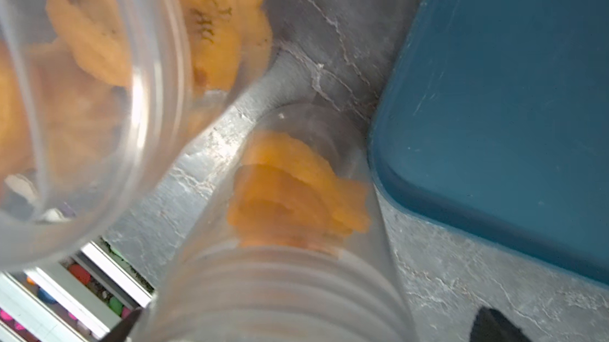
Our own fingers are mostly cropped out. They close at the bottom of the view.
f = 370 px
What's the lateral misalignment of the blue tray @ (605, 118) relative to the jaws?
5.3 inches to the right

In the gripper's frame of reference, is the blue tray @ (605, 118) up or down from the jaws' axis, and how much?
0.5 inches up

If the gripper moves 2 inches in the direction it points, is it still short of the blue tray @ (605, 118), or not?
yes

